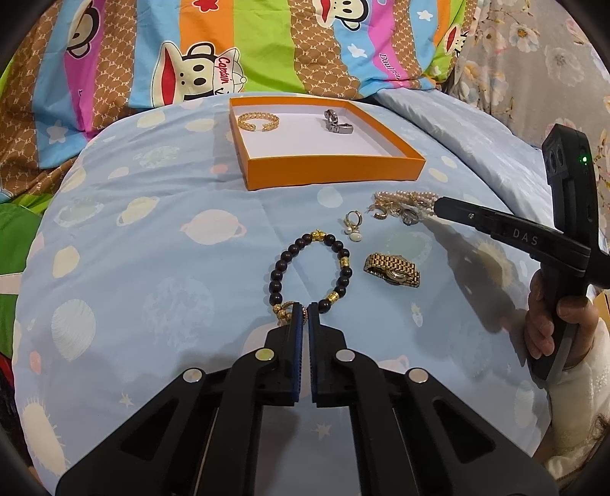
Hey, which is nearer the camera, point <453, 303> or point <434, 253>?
point <453, 303>
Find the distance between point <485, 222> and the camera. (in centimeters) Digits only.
13.8
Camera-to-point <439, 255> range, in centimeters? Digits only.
18.9
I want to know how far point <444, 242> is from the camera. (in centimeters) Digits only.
20.0
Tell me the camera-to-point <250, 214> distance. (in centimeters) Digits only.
18.5
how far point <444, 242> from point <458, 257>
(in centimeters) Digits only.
2.0
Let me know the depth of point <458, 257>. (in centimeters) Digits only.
19.2
